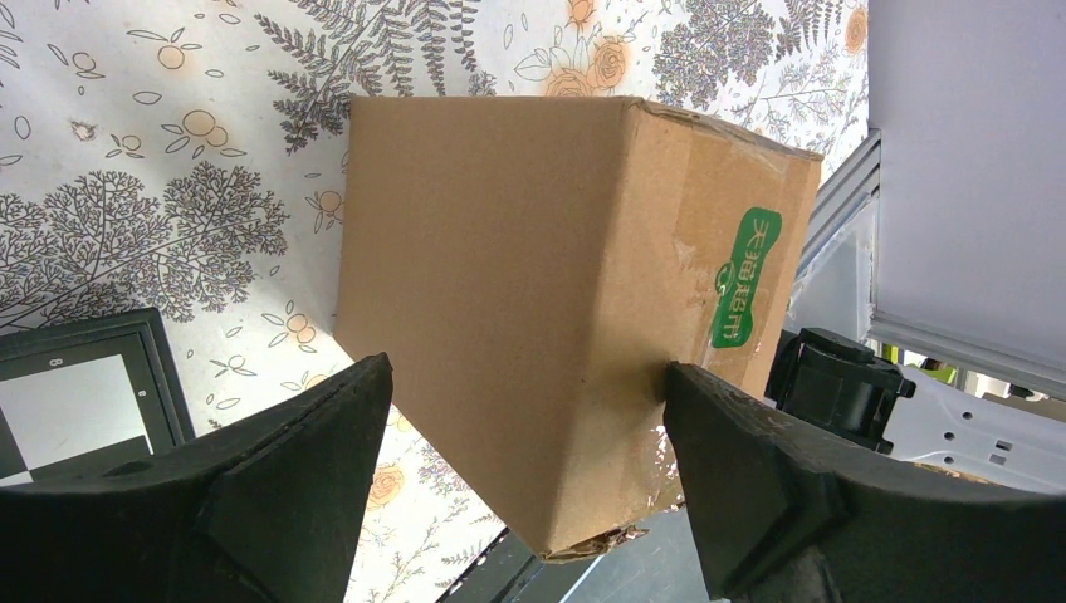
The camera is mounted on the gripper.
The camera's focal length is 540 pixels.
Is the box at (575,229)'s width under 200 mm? Yes
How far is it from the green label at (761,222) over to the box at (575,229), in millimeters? 64 mm
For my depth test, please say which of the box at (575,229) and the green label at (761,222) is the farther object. The green label
